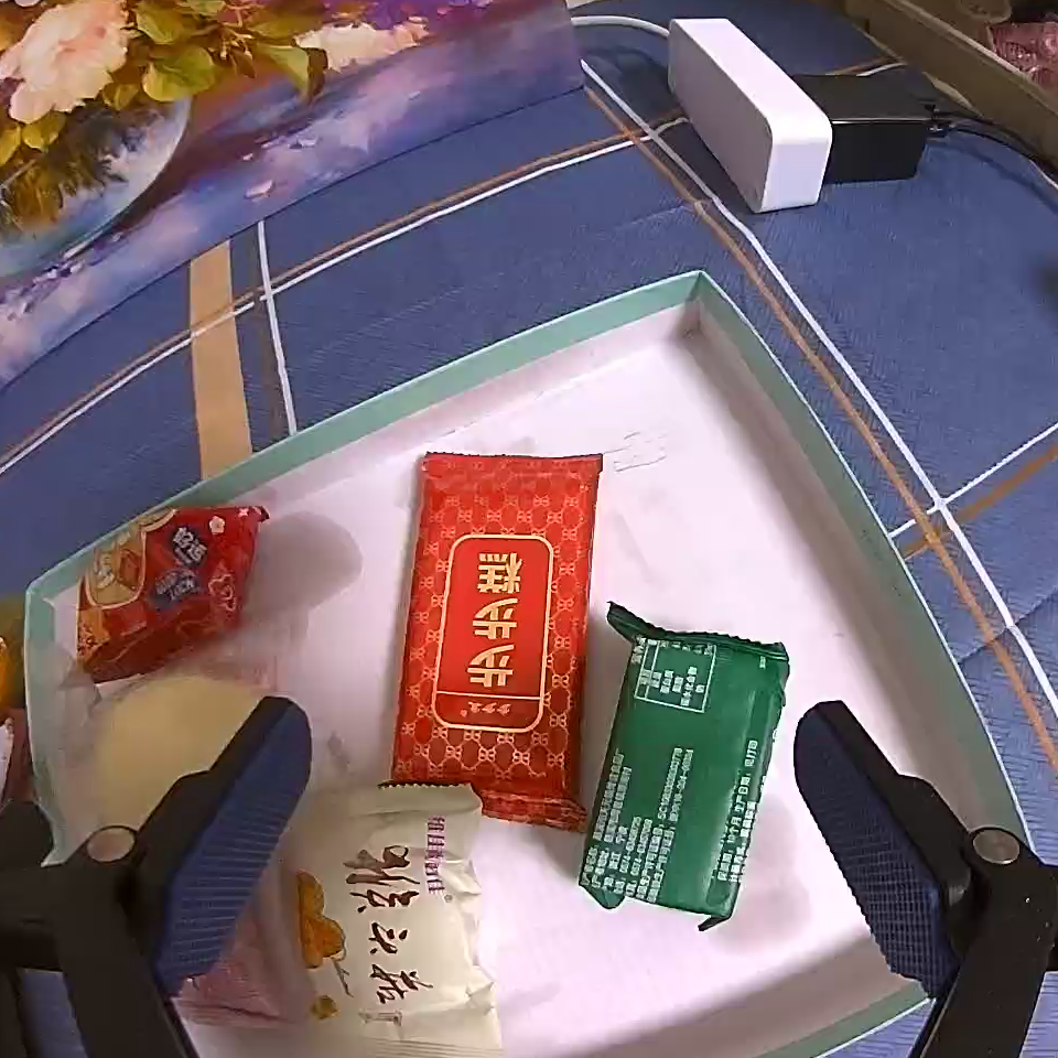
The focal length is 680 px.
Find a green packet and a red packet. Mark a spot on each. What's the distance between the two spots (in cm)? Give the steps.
Green packet: at (690, 746), depth ≈ 16.1 cm
Red packet: at (507, 527), depth ≈ 21.3 cm
Difference across the image ≈ 7.3 cm
Depth difference = 21.3 − 16.1 = 5.2 cm
Distance = √(difference across the image² + depth difference²) = √(7.3² + 5.2²) = 9.0 cm
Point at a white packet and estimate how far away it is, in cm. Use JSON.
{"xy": [384, 880], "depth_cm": 16.3}
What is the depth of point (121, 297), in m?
0.318
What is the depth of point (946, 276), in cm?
23.6
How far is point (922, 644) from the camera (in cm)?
16.6
